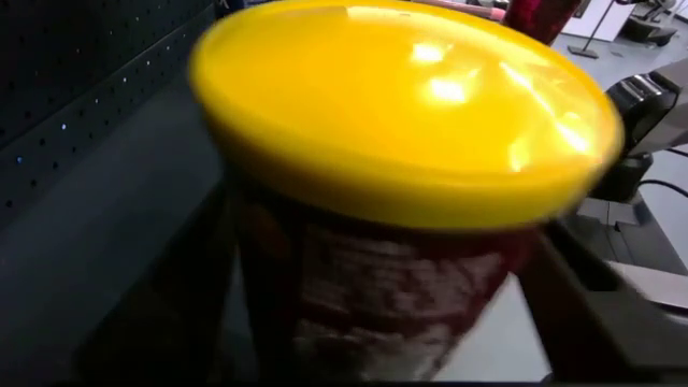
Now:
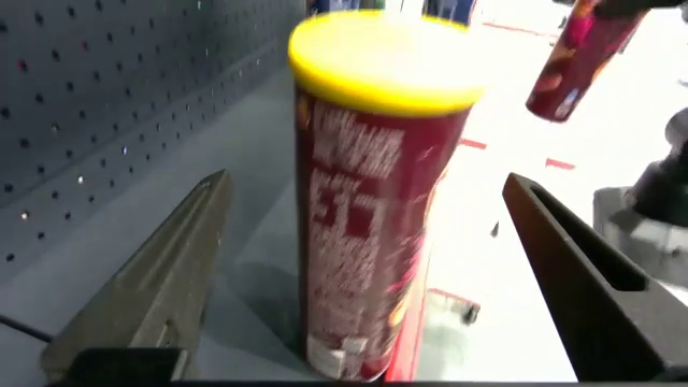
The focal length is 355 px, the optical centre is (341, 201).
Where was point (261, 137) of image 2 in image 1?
[174, 155]
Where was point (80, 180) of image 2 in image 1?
out of view
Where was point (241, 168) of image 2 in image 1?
[151, 202]
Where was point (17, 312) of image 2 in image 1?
out of view
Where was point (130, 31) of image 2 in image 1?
out of view
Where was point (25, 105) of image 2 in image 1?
out of view
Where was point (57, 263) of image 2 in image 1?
out of view
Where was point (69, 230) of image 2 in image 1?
out of view
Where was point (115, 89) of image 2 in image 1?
out of view
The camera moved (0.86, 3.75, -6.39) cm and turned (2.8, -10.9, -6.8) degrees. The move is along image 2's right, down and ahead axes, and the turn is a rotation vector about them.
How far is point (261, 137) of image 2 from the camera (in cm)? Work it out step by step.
Match in image 1: (174, 155)
Lens distortion: small
With the camera's turn undone = (174, 155) rotated by (-2.8, 10.9, 6.8) degrees = (256, 161)
Shift in y = 161 - 137 = 24 px
Pixels from centre = 161 - 201 = -40 px
Depth = (focal length * move down - pixels from centre * move ahead) / shift = (355 * 3.75 - (-40) * (-6.39)) / 24 = (1331.25 - 255.6) / 24 = 1075.65 / 24 = 44.8 cm
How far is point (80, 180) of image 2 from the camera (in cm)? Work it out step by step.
Match in image 1: out of view, so can't triangulate
Depth by eye ~ 31.9 cm
